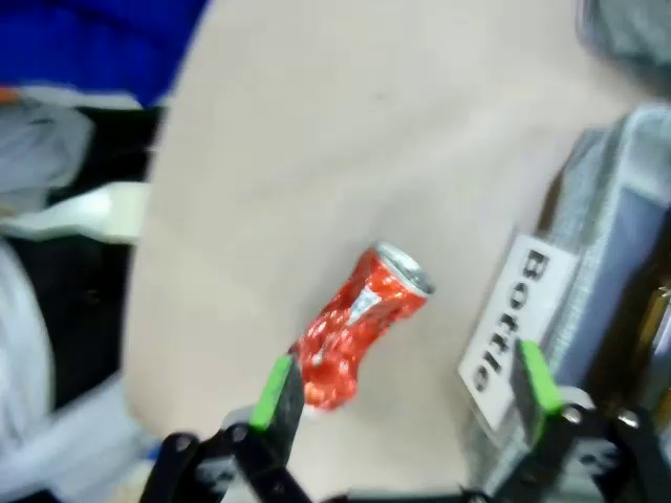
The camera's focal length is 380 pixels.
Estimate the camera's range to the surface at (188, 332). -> Seen from the camera, the surface at (188, 332) lies at a depth of 32.5 cm.
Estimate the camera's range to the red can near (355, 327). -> Seen from the camera, the red can near (355, 327) lies at a depth of 24.1 cm.
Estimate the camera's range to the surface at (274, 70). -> Seen from the camera, the surface at (274, 70) lies at a depth of 27.9 cm.
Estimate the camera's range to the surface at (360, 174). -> Seen from the camera, the surface at (360, 174) lies at a depth of 26.8 cm.
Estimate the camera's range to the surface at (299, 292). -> Seen from the camera, the surface at (299, 292) lies at a depth of 29.0 cm.
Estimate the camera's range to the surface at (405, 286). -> Seen from the camera, the surface at (405, 286) lies at a depth of 21.8 cm.
